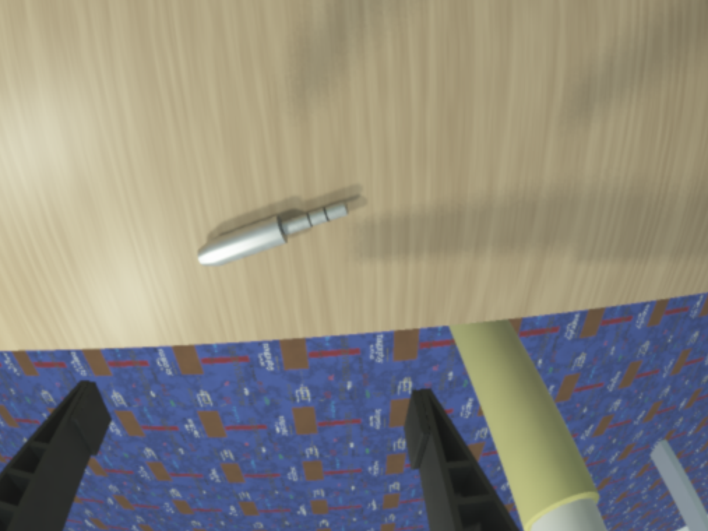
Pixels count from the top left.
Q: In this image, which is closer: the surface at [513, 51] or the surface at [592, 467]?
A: surface at [513, 51]
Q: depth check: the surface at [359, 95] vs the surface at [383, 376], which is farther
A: surface at [383, 376]
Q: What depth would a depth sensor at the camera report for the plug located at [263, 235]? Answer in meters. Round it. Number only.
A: 0.18
